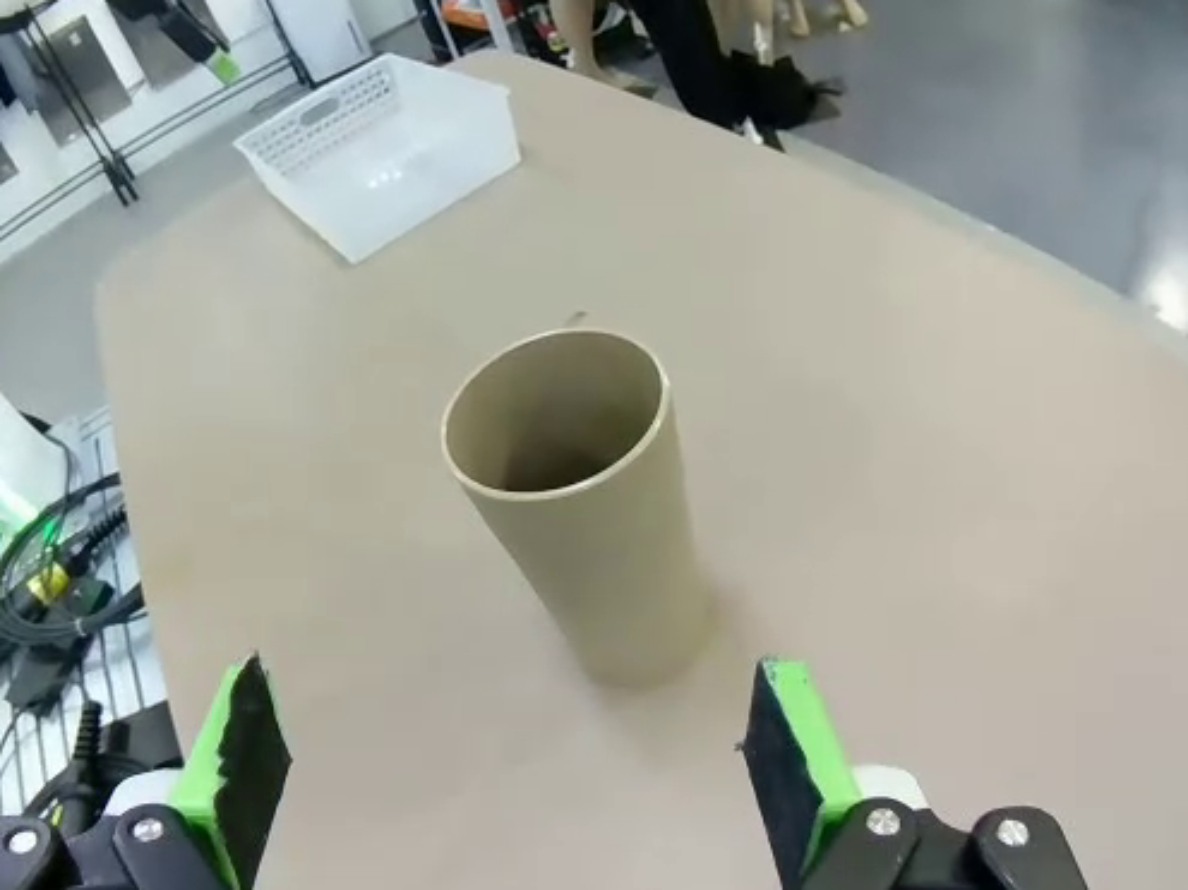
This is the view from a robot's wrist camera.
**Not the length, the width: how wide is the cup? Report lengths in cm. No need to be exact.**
8 cm

